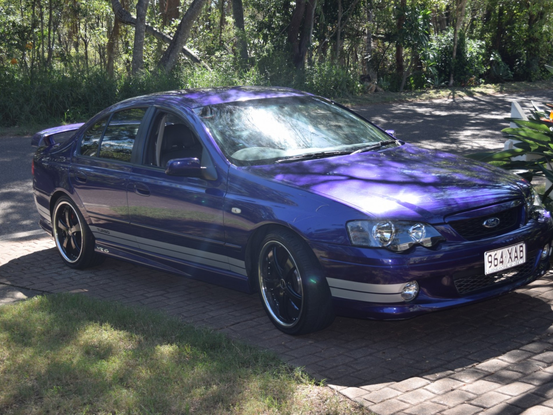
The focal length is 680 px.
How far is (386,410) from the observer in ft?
11.6

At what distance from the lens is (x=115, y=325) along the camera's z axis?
16.2 feet

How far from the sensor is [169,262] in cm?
568

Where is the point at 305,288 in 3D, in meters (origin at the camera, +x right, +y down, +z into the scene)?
(0.19, 0.53, 4.47)

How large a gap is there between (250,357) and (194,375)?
0.40m

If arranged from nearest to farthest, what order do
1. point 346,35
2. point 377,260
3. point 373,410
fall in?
point 373,410
point 377,260
point 346,35

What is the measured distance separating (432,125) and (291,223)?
37.6 ft

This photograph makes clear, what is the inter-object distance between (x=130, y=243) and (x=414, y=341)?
2734mm

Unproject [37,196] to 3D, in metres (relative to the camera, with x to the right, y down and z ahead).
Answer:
(-2.57, -0.11, 7.40)

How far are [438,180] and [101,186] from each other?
10.2ft

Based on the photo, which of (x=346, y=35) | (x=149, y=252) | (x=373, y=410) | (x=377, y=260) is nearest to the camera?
(x=373, y=410)

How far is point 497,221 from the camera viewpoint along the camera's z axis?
4.53 meters

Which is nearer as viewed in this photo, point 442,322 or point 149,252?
point 442,322

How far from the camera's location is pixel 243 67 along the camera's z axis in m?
20.5

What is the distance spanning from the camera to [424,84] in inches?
915

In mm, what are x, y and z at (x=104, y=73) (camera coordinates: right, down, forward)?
(-4243, -3287, 16920)

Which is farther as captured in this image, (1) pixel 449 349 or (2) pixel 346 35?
(2) pixel 346 35

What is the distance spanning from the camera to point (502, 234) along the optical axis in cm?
453

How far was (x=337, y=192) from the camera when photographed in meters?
4.51

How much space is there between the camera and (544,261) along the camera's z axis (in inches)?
192

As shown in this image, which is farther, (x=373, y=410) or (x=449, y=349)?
(x=449, y=349)

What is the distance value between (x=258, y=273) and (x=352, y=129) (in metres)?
1.73

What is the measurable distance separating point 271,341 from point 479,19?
82.4 feet
